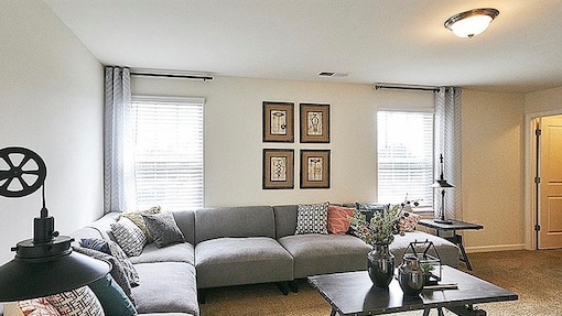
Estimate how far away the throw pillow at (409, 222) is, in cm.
445.7
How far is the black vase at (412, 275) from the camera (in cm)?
225.4
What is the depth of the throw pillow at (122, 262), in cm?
247.5
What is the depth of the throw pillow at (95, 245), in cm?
228.5
